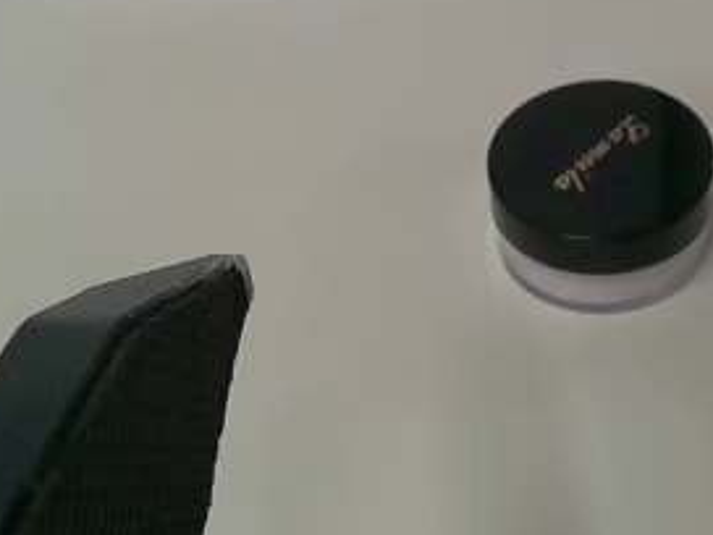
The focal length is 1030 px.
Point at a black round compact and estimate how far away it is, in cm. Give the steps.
Position in the image: (601, 166)
Endpoints: (601, 82), (601, 310)
Span in pixels = 310 - 82 = 228 px
Actual span ≈ 5.5 cm
Distance from the camera = focal length · actual span / span in pixels = 1030 · 5.5 / 228 = 24.8 cm
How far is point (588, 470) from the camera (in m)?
0.206
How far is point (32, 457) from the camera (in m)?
0.062
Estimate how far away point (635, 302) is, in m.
0.233
